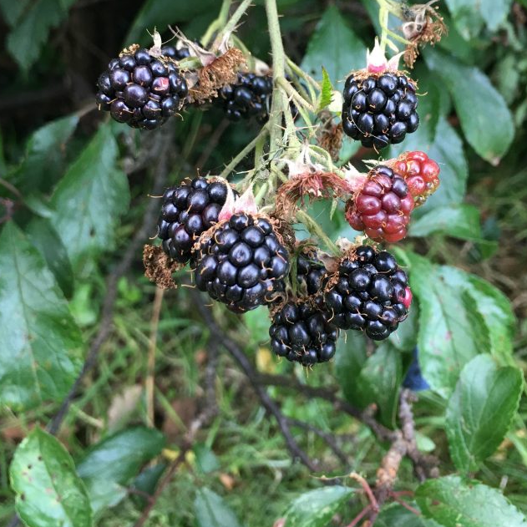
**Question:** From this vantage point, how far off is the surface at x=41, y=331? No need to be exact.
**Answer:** 33 cm.

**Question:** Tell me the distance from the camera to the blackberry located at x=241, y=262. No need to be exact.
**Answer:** 22 cm.

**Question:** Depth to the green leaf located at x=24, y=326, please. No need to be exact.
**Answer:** 33 cm.

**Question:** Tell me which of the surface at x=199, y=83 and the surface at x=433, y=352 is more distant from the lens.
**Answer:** The surface at x=433, y=352.

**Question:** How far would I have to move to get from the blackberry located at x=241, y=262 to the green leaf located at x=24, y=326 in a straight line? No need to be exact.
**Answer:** 13 cm.

